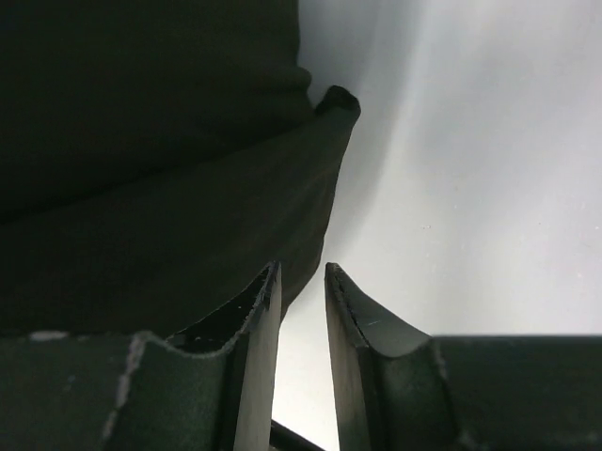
[request] Say the depth of the spot at pixel [484, 229].
[reply] approx. 251 mm
[request] The spot at pixel [330, 35] and the spot at pixel [393, 260]: which one is nearer to the camera?
[reply] the spot at pixel [330, 35]
[request] Give me the range from the camera to the spot at pixel [448, 83].
[reply] approx. 235 mm
[request] please estimate depth for the spot at pixel [533, 232]
[reply] approx. 237 mm
[request] distance from the spot at pixel [533, 232] to the spot at pixel [367, 218]?
[reply] approx. 114 mm
[request] Give me the range from the camera to the spot at pixel [367, 218].
[reply] approx. 293 mm
